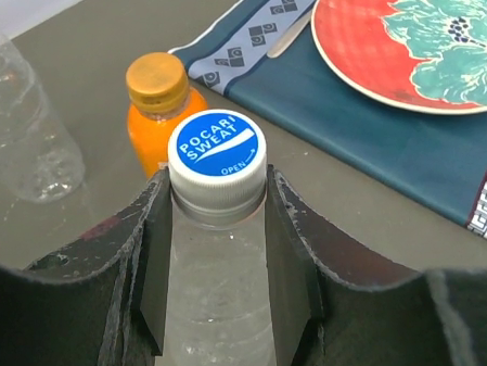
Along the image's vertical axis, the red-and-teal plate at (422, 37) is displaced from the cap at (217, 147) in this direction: up.
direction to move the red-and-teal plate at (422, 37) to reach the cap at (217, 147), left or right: left
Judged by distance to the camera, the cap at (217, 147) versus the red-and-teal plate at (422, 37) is closer.
